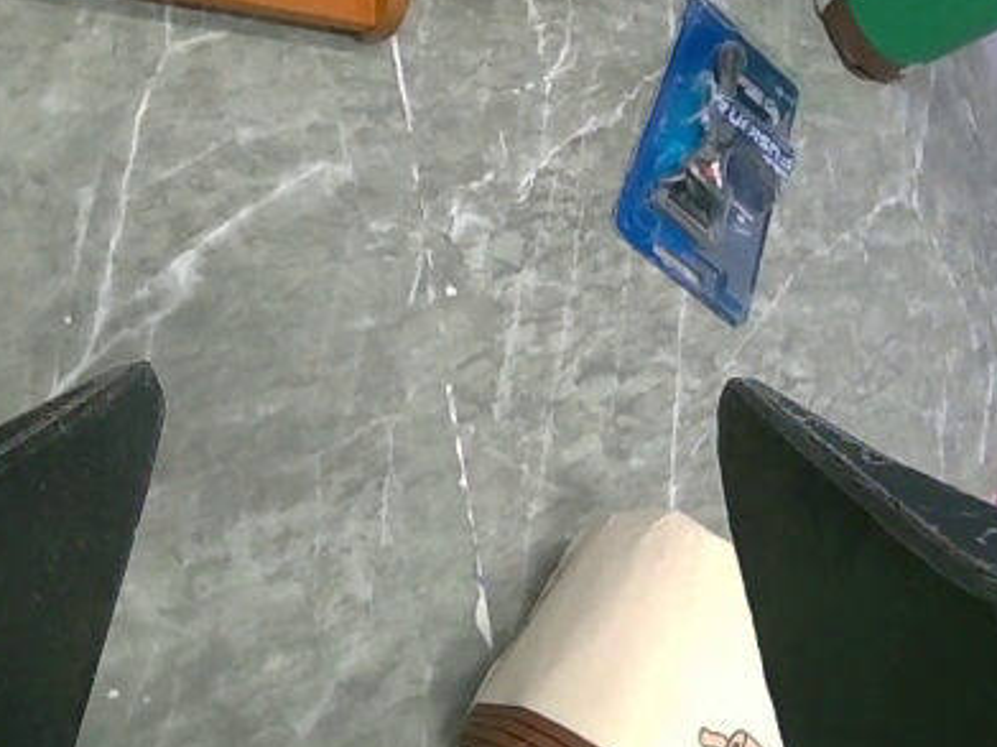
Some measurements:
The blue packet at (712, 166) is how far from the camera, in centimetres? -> Looks like 55.5 centimetres.
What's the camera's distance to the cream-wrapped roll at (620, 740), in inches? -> It's 12.6 inches away.
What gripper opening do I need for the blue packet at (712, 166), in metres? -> 0.088 metres wide.
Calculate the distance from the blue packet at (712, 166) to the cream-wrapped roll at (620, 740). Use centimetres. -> Around 32.7 centimetres.
